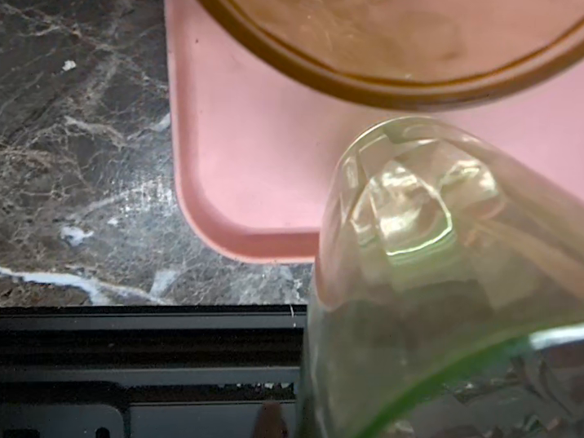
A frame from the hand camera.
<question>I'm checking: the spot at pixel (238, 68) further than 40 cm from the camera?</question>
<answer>No.</answer>
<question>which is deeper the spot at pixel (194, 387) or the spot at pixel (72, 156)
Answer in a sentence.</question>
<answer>The farther one is the spot at pixel (194, 387).</answer>
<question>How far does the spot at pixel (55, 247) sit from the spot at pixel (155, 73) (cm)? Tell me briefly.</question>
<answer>Best guess: 8.3 cm.</answer>
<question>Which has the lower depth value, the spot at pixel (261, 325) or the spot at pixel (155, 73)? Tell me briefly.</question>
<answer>Going with the spot at pixel (155, 73).</answer>
